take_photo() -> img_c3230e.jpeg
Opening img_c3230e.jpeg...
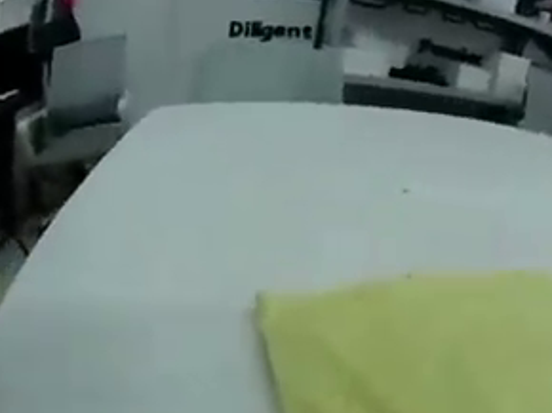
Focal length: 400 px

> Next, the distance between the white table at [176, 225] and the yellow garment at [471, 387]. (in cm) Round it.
distance from the white table at [176, 225] to the yellow garment at [471, 387] is roughly 34 centimetres
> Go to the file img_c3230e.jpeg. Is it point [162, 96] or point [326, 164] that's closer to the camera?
Comparing point [162, 96] and point [326, 164], the smaller distance from the camera belongs to point [326, 164].
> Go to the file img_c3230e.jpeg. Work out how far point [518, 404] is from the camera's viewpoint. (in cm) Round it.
From the lens, point [518, 404] is about 21 centimetres away.
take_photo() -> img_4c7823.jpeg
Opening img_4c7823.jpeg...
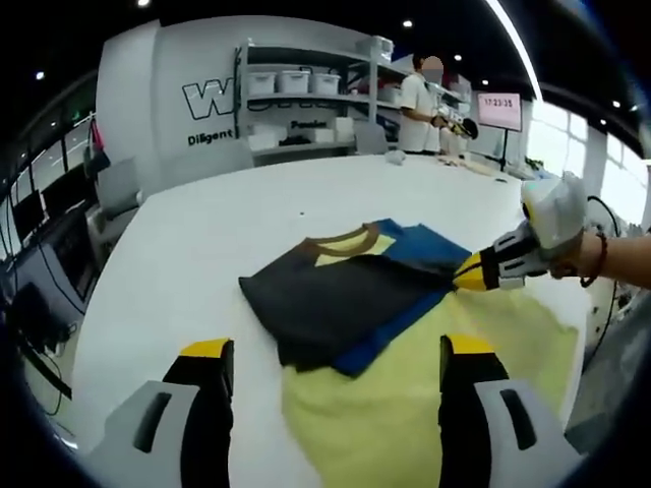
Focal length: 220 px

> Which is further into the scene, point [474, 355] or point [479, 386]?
Checking point [474, 355] against point [479, 386], the farther from the camera turns out to be point [474, 355].
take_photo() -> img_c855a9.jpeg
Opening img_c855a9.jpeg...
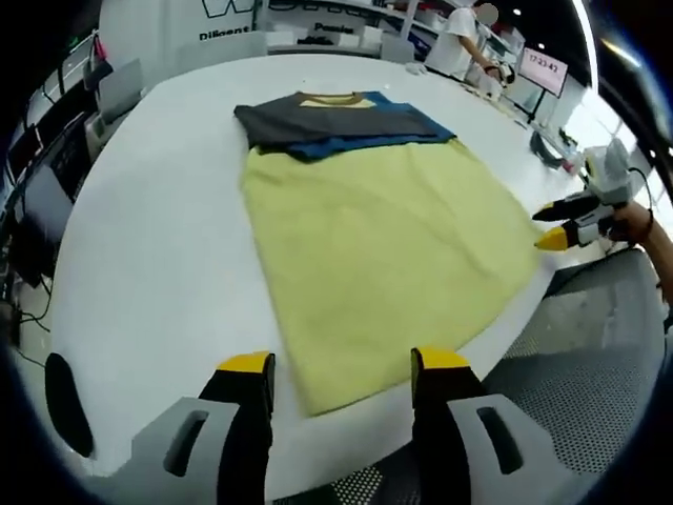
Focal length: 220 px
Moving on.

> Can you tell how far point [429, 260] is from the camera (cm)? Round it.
The distance between the lens and point [429, 260] is 18 centimetres.
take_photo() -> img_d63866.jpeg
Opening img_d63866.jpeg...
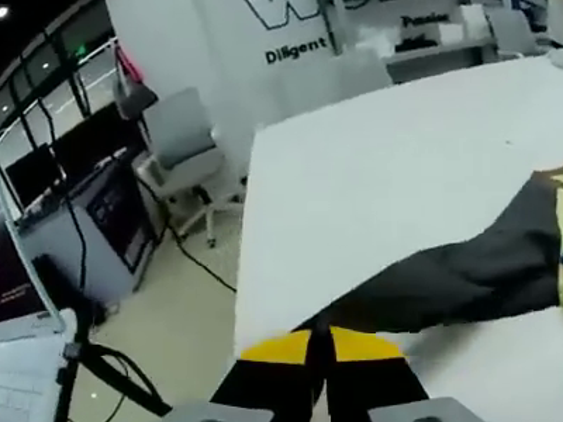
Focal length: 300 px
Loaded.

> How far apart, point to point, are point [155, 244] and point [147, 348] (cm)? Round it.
The distance from point [155, 244] to point [147, 348] is 95 centimetres.
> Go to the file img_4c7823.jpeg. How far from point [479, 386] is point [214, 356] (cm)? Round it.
The segment joining point [214, 356] and point [479, 386] has a length of 11 centimetres.
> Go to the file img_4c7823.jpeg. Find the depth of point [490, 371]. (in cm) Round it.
Point [490, 371] lies at roughly 6 centimetres from the camera.
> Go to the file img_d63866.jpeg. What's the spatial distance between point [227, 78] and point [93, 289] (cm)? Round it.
As the crow flies, point [227, 78] to point [93, 289] is 193 centimetres.
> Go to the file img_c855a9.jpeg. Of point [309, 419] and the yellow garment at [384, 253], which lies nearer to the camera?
Of point [309, 419] and the yellow garment at [384, 253], the camera is closer to point [309, 419].
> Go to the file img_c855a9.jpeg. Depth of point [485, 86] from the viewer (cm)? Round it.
The distance between the camera and point [485, 86] comes out to 129 centimetres.
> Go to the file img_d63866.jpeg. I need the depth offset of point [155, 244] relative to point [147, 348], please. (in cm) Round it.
The camera's distance to point [155, 244] is greater than its distance to point [147, 348] by 80 centimetres.
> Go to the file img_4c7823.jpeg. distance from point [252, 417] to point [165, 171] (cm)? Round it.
Taking depth into account, point [252, 417] and point [165, 171] are 106 centimetres apart.
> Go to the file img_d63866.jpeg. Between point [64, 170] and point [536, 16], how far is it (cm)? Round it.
The 3D distance between point [536, 16] and point [64, 170] comes to 562 centimetres.
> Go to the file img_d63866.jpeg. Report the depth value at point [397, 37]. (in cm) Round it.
From the look of it, point [397, 37] is 194 centimetres from the camera.
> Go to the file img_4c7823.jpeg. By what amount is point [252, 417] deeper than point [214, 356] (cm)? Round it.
The offset in depth of point [252, 417] relative to point [214, 356] is 5 centimetres.
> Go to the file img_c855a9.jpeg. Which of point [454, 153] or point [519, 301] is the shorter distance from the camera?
Checking point [454, 153] against point [519, 301], the one with less depth is point [519, 301].
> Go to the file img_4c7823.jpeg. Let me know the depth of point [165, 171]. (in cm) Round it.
From the look of it, point [165, 171] is 75 centimetres from the camera.
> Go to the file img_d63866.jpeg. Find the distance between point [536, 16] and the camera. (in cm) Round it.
From where the picture was taken, point [536, 16] is about 184 centimetres away.
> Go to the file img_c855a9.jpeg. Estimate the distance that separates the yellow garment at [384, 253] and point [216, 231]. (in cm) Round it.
In the real scene, the yellow garment at [384, 253] and point [216, 231] are separated by 14 centimetres, point to point.
